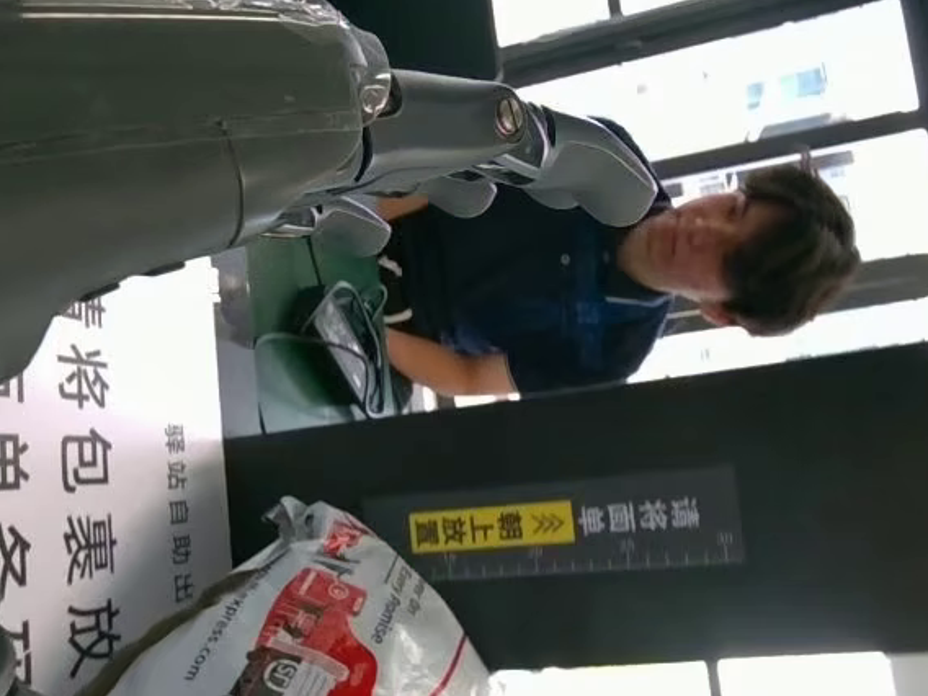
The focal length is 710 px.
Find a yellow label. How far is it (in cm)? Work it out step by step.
Position in the image: (517, 523)
Opposite edges: (411, 534), (572, 521)
Apparent span = √((572 − 411)² + (534 − 521)²) = 162 px
Actual span ≈ 8.9 cm
Depth = focal length × actual span ÷ apparent span = 710 × 8.9 ÷ 162 = 39.0 cm
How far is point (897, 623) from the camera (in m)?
0.32
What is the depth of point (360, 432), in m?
0.40
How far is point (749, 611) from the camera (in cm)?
34.0
